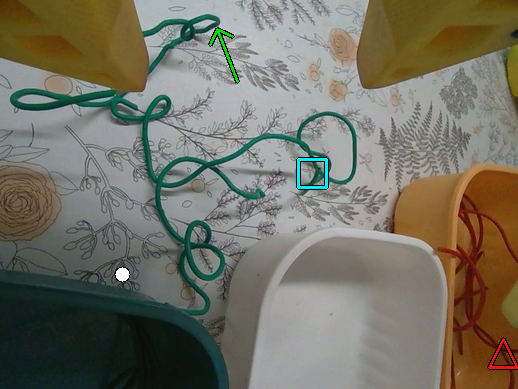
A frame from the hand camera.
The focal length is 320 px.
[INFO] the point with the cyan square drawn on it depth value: 25.2 centimeters
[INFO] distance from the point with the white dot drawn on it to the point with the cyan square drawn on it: 15.4 centimeters
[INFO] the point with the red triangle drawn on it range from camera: 31.8 centimeters
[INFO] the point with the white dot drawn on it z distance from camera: 18.4 centimeters
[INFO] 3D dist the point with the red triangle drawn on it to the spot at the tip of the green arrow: 40.2 centimeters
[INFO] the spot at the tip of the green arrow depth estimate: 21.0 centimeters
